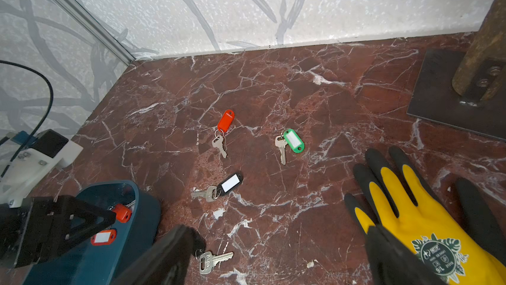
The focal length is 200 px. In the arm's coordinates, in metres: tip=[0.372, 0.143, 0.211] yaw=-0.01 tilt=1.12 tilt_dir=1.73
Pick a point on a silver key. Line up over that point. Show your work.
Silver key: at (208, 260)
Spot straight below the gripper: (328, 259)
Offset right in the image ≈ -0.171 m
Offset up in the image ≈ -0.002 m
Image right, in the arm's axes = (cos(yaw), sin(yaw)) = (cos(-0.01), sin(-0.01)) = (1.000, -0.010)
Image up, in the arm's axes = (-sin(yaw), cos(yaw)) = (0.010, 1.000)
Move = offset right × image right + offset up × image up = -0.171 × (1.000, -0.010) + (-0.002) × (0.010, 1.000) = (-0.171, 0.000) m
New position = tip + move = (0.372, 0.143) + (-0.171, 0.000) = (0.201, 0.143) m
Distance to move = √((-0.171)² + 0.000²) = 0.171 m
Lined up before moving (within 0.02 m)? 0.171 ≥ 0.02, so no
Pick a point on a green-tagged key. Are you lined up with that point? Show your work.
Green-tagged key: at (295, 142)
Spot straight below the gripper: (328, 259)
Offset right in the image ≈ -0.035 m
Offset up in the image ≈ 0.158 m
Image right, in the arm's axes = (cos(yaw), sin(yaw)) = (cos(-0.01), sin(-0.01)) = (1.000, -0.010)
Image up, in the arm's axes = (-sin(yaw), cos(yaw)) = (0.010, 1.000)
Move = offset right × image right + offset up × image up = -0.035 × (1.000, -0.010) + 0.158 × (0.010, 1.000) = (-0.033, 0.158) m
New position = tip + move = (0.372, 0.143) + (-0.033, 0.158) = (0.339, 0.301) m
Distance to move = √((-0.033)² + 0.158²) = 0.161 m
Lined up (within 0.02 m)? 0.161 ≥ 0.02, so no
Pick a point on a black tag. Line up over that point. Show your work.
Black tag: at (234, 179)
Spot straight below the gripper: (328, 259)
Offset right in the image ≈ -0.144 m
Offset up in the image ≈ 0.107 m
Image right, in the arm's axes = (cos(yaw), sin(yaw)) = (cos(-0.01), sin(-0.01)) = (1.000, -0.010)
Image up, in the arm's axes = (-sin(yaw), cos(yaw)) = (0.010, 1.000)
Move = offset right × image right + offset up × image up = -0.144 × (1.000, -0.010) + 0.107 × (0.010, 1.000) = (-0.143, 0.108) m
New position = tip + move = (0.372, 0.143) + (-0.143, 0.108) = (0.229, 0.251) m
Distance to move = √((-0.143)² + 0.108²) = 0.179 m
Lined up before moving (within 0.02 m)? 0.179 ≥ 0.02, so no
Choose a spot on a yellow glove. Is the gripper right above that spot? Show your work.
Yellow glove: at (413, 216)
Spot straight below the gripper: (328, 259)
Offset right in the image ≈ 0.104 m
Offset up in the image ≈ 0.036 m
Image right, in the arm's axes = (cos(yaw), sin(yaw)) = (cos(-0.01), sin(-0.01)) = (1.000, -0.010)
Image up, in the arm's axes = (-sin(yaw), cos(yaw)) = (0.010, 1.000)
Move = offset right × image right + offset up × image up = 0.104 × (1.000, -0.010) + 0.036 × (0.010, 1.000) = (0.104, 0.035) m
New position = tip + move = (0.372, 0.143) + (0.104, 0.035) = (0.476, 0.178) m
Distance to move = √(0.104² + 0.035²) = 0.110 m
Lined up (within 0.02 m)? 0.110 ≥ 0.02, so no
